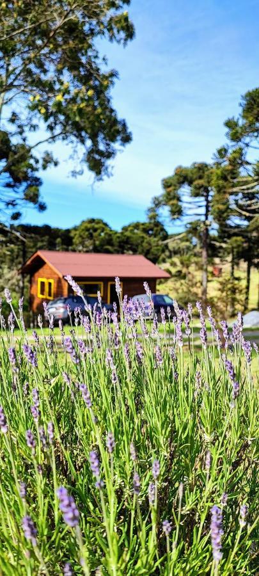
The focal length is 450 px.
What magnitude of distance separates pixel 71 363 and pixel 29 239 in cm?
2479

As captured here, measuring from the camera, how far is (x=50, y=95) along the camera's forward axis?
15695mm

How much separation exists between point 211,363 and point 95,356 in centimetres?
75

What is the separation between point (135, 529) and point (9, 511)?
0.76 meters

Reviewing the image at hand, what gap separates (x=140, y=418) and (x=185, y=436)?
0.27 meters

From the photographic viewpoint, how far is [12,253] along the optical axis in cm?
3434

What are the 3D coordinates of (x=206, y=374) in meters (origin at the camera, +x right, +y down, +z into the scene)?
(0.46, 0.51, 2.69)

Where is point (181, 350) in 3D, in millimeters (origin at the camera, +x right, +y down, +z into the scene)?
(285, 343, 2471)

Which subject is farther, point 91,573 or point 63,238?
point 63,238

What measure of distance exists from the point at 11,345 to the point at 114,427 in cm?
78

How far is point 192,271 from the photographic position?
33750 mm

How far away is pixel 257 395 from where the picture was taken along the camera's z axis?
294 centimetres

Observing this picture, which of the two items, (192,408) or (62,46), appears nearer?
(192,408)

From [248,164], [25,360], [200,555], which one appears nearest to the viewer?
[200,555]

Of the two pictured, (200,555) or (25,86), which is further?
(25,86)

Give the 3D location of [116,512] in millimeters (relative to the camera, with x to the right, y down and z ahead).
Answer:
(-53, 922, 1849)

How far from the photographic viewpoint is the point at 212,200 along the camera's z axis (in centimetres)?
2662

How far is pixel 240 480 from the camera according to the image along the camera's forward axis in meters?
2.55

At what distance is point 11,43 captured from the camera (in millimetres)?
14016

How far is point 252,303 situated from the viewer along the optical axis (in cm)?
3691

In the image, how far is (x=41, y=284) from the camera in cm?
3017

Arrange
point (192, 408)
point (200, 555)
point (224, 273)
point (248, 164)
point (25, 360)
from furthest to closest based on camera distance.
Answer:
point (224, 273) → point (248, 164) → point (25, 360) → point (192, 408) → point (200, 555)

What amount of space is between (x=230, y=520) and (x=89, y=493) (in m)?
0.80
